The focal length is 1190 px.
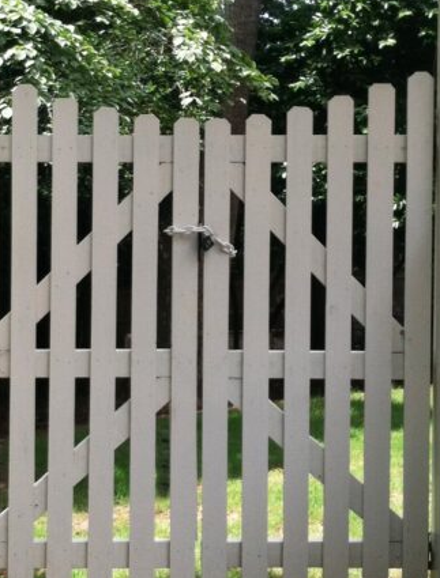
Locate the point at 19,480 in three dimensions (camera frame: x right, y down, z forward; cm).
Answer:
(-64, 61, 391)

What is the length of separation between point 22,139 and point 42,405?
494 centimetres

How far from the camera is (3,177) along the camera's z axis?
24.3 ft

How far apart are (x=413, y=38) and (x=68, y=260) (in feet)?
17.6

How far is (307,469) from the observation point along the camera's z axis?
399cm

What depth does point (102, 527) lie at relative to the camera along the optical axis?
3.94m

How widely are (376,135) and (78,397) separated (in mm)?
4805

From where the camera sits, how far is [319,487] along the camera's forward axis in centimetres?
585

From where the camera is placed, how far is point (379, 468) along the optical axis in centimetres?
399

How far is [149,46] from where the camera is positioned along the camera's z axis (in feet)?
20.5

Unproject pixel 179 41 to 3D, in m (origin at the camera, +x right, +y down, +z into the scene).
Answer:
(-0.21, -1.29, 6.12)

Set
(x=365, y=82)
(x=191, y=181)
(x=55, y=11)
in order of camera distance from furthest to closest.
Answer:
(x=365, y=82) > (x=55, y=11) > (x=191, y=181)

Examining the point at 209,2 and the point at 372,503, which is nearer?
the point at 372,503

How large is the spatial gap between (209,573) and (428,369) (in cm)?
97

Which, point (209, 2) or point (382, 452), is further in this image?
point (209, 2)

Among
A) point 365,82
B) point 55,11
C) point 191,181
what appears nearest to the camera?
point 191,181

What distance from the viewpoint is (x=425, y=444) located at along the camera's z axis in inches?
157

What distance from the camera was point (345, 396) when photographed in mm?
3950

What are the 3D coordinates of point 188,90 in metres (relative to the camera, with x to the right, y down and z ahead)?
(-0.17, -1.06, 6.33)

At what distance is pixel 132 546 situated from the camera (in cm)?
397

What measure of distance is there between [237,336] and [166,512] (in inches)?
152

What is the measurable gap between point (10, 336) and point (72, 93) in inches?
83.3
